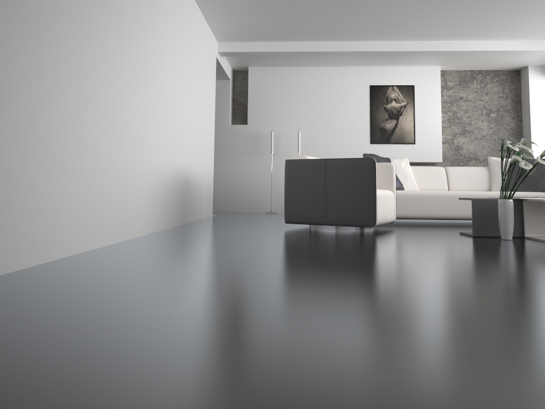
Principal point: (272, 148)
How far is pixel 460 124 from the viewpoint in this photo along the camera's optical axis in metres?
8.09

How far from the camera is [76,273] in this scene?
193 cm

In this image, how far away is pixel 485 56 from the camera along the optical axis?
24.1 feet

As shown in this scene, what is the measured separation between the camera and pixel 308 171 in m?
4.40

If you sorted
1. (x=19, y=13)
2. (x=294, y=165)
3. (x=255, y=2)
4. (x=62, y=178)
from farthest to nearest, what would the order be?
(x=255, y=2) → (x=294, y=165) → (x=62, y=178) → (x=19, y=13)

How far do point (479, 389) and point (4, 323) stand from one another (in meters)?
1.13

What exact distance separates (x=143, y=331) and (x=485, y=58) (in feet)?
24.7

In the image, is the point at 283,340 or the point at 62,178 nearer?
the point at 283,340

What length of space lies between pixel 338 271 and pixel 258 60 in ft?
19.8

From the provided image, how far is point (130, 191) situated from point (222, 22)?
10.9 feet

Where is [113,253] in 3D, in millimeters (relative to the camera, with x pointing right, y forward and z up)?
(-869, 2562, -577)

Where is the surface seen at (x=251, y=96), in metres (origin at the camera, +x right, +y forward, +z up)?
(-0.36, 8.06, 0.90)

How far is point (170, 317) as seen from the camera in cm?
129

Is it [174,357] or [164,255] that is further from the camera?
[164,255]

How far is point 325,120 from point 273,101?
93cm

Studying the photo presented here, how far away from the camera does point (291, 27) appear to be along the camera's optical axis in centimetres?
615

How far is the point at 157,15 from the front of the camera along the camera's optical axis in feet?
12.9

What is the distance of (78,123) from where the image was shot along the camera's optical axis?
2.54 metres

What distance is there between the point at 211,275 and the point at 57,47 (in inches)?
53.2

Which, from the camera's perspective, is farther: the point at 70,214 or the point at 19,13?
the point at 70,214

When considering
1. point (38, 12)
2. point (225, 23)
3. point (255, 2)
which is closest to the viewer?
point (38, 12)

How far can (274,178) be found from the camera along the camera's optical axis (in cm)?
791

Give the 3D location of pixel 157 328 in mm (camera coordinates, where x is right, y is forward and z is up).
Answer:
(-289, 1180, -455)
